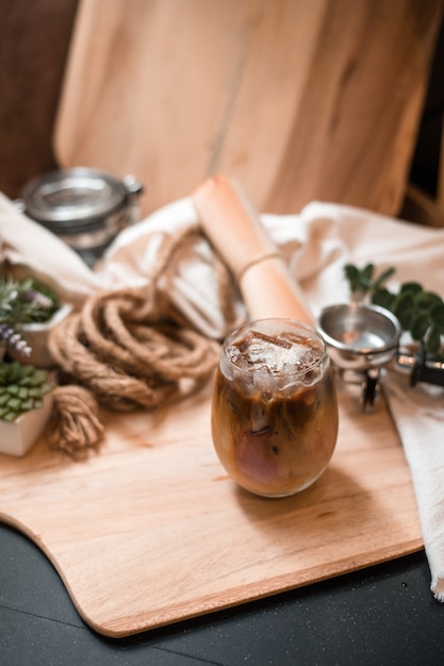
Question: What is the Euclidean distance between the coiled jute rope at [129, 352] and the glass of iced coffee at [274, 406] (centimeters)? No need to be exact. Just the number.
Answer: 17

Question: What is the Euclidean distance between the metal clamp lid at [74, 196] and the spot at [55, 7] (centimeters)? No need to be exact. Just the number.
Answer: 27

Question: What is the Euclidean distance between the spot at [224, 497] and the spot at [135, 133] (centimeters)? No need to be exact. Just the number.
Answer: 51

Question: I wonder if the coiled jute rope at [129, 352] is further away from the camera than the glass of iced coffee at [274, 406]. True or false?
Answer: true

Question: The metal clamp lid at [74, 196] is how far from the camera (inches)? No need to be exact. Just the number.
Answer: 41

